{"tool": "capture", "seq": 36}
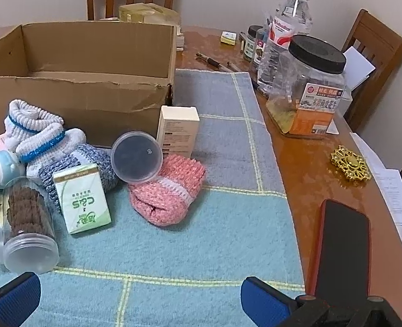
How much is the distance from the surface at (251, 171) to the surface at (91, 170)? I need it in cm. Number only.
21.3

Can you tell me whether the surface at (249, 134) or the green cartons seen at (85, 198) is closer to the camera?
green cartons seen at (85, 198)

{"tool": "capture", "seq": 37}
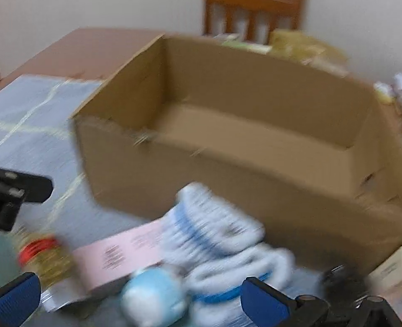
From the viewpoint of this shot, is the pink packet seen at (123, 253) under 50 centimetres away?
yes

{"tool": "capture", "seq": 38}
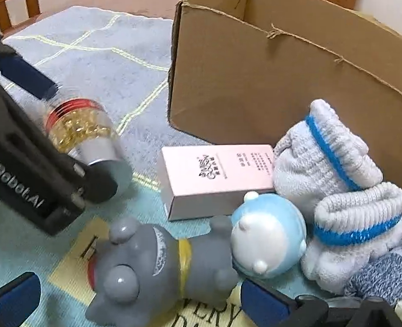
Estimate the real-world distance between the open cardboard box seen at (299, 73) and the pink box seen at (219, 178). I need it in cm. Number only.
8.2

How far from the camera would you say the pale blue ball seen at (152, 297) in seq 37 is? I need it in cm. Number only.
19.5

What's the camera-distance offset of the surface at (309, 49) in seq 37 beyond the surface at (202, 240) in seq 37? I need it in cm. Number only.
28.5

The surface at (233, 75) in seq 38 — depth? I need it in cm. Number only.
20.3

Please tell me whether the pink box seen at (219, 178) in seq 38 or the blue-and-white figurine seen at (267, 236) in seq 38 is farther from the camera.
pink box

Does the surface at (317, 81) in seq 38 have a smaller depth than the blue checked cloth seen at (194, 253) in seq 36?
yes

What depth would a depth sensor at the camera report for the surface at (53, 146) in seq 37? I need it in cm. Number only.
36.1

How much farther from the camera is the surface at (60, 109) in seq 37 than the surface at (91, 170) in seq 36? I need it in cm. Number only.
12.6

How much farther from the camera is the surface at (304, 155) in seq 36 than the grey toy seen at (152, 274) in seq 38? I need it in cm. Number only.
34.8

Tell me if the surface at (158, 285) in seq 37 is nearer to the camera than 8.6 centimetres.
no

